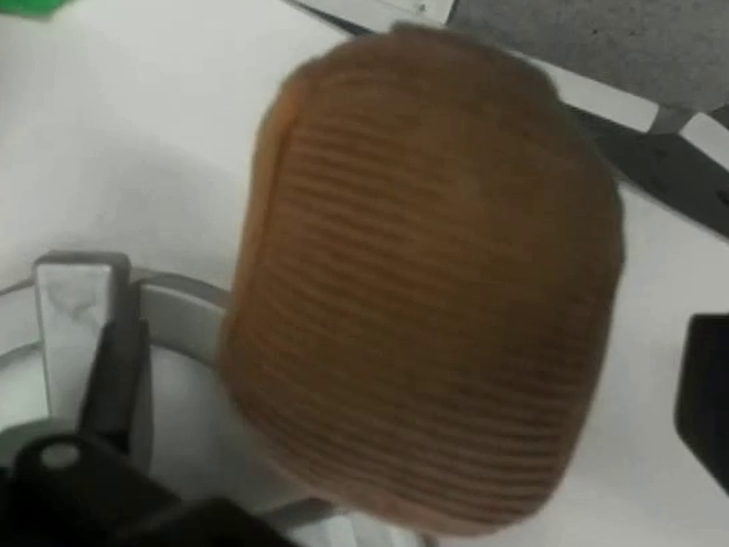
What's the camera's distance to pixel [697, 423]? 16.5 centimetres
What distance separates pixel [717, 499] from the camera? 22.1 centimetres
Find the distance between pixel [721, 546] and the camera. 22.2 centimetres
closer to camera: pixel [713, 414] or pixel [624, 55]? Pixel [713, 414]
